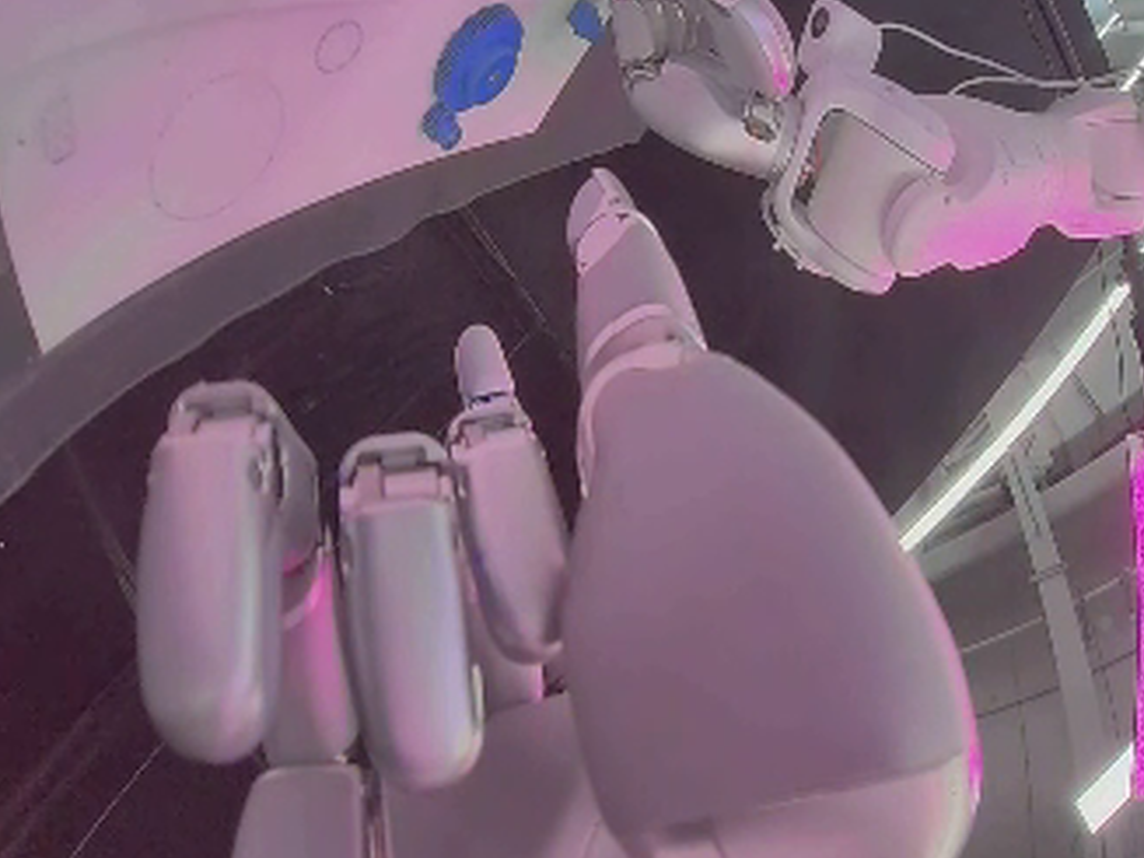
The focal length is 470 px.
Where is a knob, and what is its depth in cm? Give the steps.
Pixel: (474, 61)
Opposite edges: (443, 105), (515, 15)
Size in pixels = sqrt((515 - 443)^2 + (105 - 15)^2) = 115 px
Actual size ≈ 6.0 cm
Depth = focal length * actual size / size in pixels = 470 * 6.0 / 115 = 24.5 cm
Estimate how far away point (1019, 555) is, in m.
2.072
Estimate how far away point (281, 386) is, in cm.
61.4
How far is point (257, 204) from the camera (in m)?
0.185
